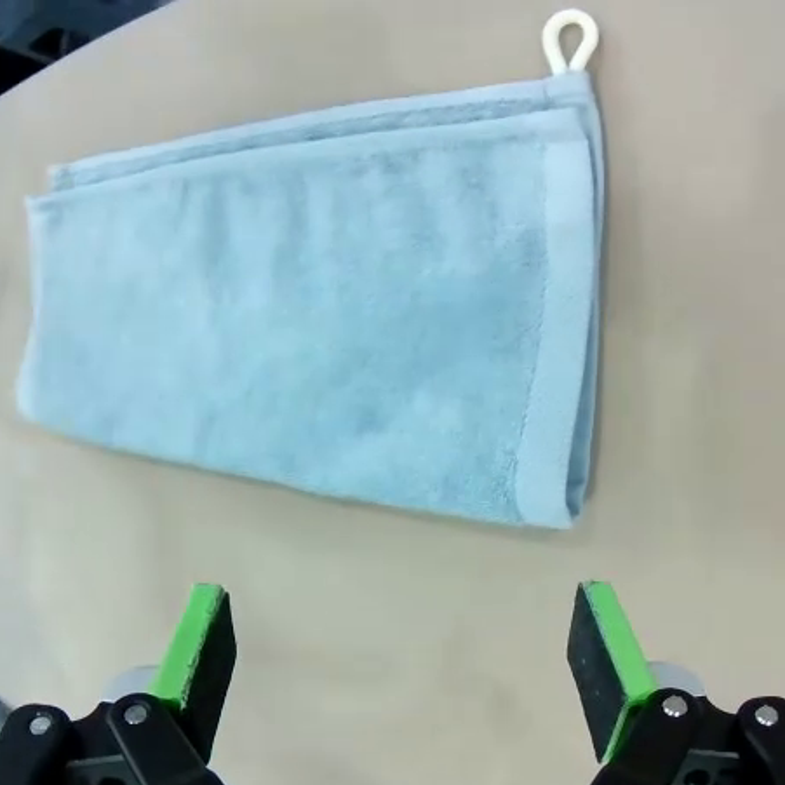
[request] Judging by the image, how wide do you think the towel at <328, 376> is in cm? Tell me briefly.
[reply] About 17.9cm.
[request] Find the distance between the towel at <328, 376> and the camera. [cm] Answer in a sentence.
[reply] Its depth is about 28.4cm.
